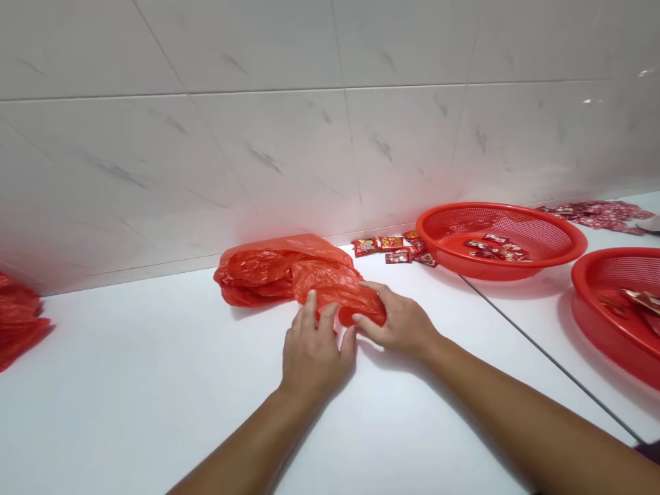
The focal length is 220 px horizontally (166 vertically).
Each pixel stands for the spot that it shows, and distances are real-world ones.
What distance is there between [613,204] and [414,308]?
96.2 centimetres

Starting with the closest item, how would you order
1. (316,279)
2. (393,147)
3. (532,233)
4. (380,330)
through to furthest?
(380,330) → (316,279) → (393,147) → (532,233)

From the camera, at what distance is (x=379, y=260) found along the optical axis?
1.854ft

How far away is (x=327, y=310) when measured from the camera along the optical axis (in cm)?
33.7

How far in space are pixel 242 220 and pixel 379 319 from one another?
0.461m

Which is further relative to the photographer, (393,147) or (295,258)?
(295,258)

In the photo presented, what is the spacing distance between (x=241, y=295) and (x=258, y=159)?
0.362 metres

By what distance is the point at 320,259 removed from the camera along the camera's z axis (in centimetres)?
48.0

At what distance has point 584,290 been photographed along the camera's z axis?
252mm

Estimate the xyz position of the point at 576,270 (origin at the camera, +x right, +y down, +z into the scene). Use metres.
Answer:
(0.400, 0.051, 0.280)

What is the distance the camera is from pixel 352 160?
485mm

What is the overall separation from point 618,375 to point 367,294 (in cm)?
38.9

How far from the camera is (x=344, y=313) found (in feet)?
1.367

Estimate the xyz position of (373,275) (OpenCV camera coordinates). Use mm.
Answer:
(109, 93, 529)

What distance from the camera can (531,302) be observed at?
362 millimetres

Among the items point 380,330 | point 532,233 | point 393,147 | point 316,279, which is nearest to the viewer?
point 380,330

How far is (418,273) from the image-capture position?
488mm

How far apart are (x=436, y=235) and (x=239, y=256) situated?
0.469 meters

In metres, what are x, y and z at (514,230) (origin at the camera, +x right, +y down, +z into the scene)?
(0.565, -0.072, 0.569)

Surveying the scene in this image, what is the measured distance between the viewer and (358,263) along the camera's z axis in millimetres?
587

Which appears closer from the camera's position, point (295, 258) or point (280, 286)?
point (280, 286)

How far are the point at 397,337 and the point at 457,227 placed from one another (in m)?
0.540

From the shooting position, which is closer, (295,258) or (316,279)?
(316,279)
